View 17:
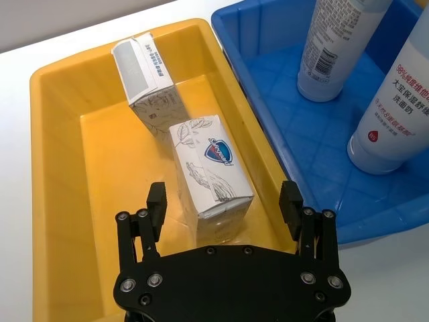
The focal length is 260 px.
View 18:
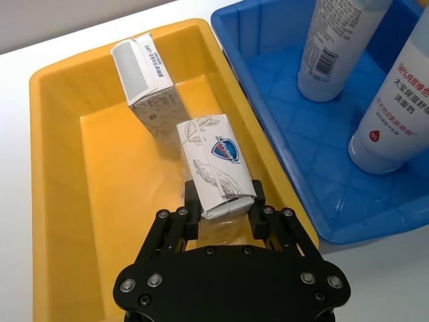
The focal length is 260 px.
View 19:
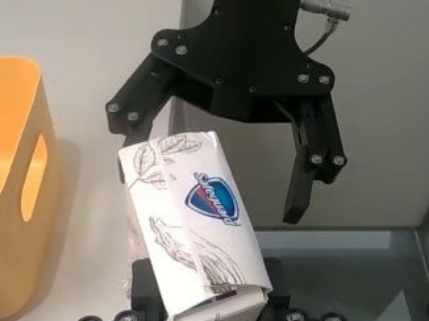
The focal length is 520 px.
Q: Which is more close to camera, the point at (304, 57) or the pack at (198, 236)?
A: the pack at (198, 236)
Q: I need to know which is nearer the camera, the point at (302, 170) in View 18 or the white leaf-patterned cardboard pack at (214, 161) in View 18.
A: the white leaf-patterned cardboard pack at (214, 161) in View 18
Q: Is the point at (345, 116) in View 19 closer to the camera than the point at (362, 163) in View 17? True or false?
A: false
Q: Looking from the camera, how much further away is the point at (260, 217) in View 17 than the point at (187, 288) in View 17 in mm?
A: 141 millimetres
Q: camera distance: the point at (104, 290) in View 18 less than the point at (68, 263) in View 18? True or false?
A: false
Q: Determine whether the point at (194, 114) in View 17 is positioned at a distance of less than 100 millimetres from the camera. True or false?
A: false
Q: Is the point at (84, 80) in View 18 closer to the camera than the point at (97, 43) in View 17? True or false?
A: true
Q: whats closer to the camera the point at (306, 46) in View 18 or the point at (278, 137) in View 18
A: the point at (278, 137) in View 18
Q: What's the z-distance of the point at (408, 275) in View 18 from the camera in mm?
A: 208 millimetres
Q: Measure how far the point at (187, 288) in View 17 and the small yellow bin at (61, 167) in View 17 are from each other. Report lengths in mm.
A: 189 millimetres
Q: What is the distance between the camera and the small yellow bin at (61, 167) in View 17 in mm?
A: 232 millimetres
